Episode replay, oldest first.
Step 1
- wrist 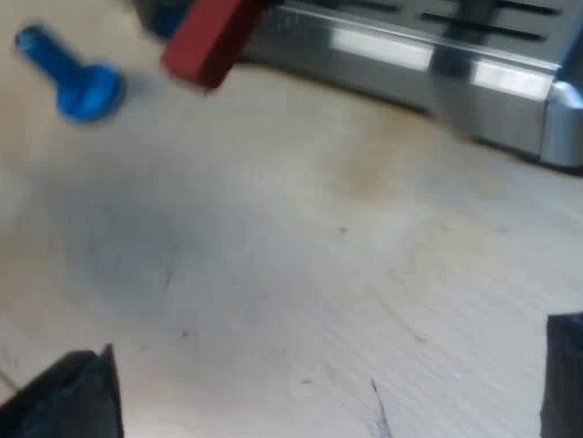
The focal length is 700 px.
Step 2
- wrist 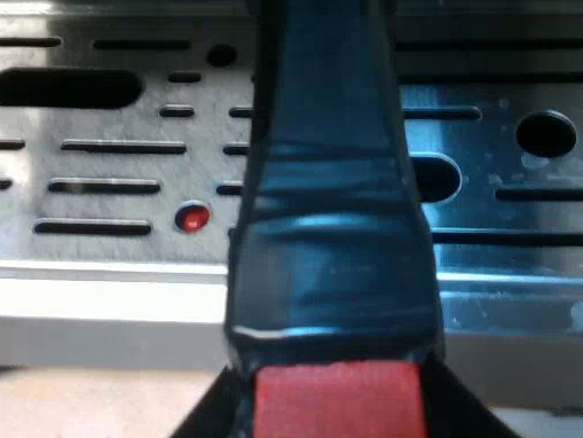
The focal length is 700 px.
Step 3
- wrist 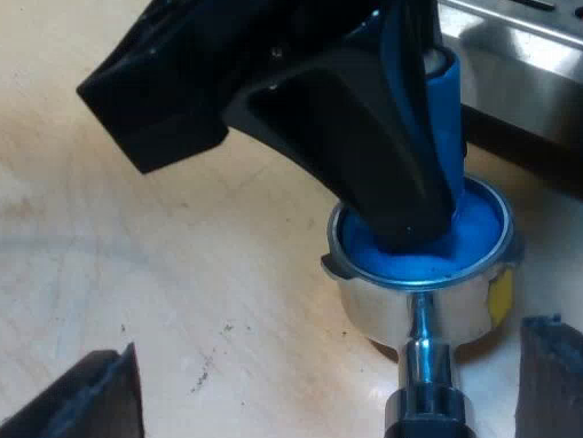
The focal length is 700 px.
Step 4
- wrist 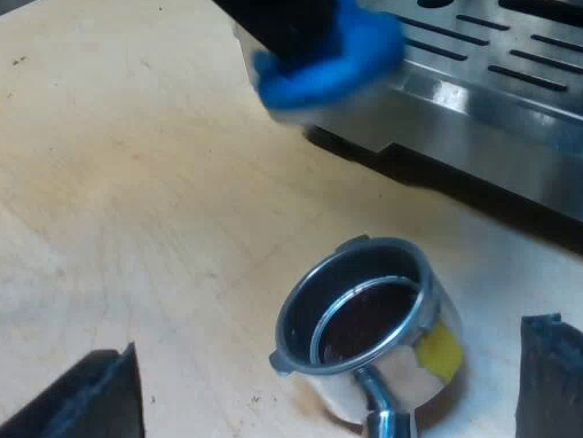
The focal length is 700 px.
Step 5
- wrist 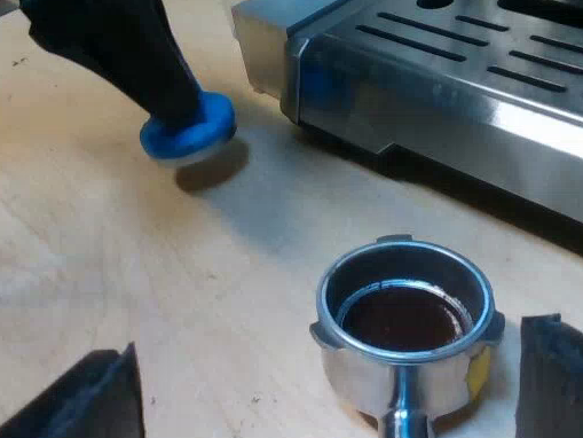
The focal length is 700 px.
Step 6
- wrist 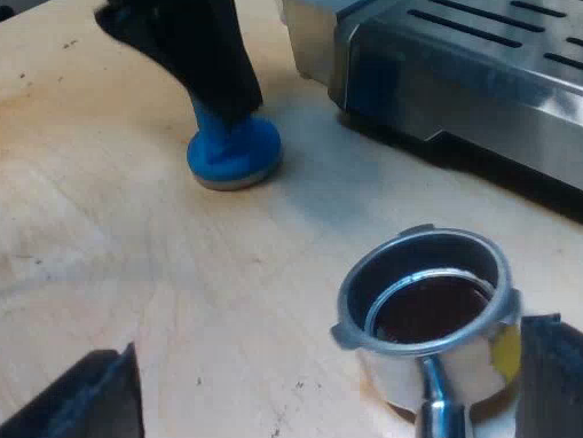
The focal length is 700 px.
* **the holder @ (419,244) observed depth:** 25 centimetres
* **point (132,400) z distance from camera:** 10 centimetres
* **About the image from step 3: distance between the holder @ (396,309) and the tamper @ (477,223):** 4 centimetres
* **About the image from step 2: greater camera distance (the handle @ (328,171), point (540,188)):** point (540,188)
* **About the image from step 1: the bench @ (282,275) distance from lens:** 39 centimetres
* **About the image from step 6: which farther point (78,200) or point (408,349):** point (78,200)
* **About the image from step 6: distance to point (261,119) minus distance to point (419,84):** 6 centimetres
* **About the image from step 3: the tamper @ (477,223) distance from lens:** 22 centimetres
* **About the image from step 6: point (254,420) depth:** 25 centimetres
